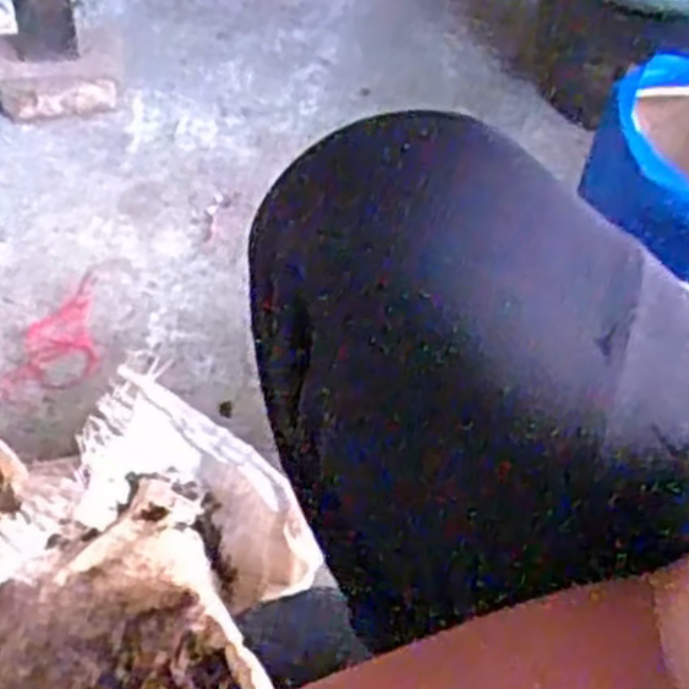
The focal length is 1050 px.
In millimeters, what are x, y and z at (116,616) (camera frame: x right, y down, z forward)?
(-168, 199, 762)

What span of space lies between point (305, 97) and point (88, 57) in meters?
0.224

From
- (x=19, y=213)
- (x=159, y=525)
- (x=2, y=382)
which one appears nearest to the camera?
(x=159, y=525)

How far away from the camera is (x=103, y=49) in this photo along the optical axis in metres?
1.073

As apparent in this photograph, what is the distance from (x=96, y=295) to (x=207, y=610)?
335 millimetres

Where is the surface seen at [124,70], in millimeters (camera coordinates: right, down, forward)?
(-227, -283, 1084)

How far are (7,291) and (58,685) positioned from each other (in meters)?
0.373

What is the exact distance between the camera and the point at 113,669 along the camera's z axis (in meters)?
0.734

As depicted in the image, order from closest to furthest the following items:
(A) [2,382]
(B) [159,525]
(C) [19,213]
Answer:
(B) [159,525]
(A) [2,382]
(C) [19,213]

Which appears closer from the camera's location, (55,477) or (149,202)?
(55,477)

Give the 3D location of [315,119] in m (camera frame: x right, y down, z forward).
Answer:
(-0.030, -0.233, 1.089)

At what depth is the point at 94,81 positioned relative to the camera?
3.472 feet

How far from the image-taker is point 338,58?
1.152m

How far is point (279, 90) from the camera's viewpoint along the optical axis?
1.120 m

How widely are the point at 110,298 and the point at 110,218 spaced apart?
0.307 ft

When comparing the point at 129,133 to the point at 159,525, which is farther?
the point at 129,133

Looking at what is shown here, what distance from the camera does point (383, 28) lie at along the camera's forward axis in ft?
3.773

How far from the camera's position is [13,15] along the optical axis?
107.2 centimetres

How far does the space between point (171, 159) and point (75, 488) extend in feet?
1.261

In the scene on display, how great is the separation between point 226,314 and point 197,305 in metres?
0.029

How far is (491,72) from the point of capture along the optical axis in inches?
44.37

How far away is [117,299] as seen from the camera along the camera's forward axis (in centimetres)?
95.2
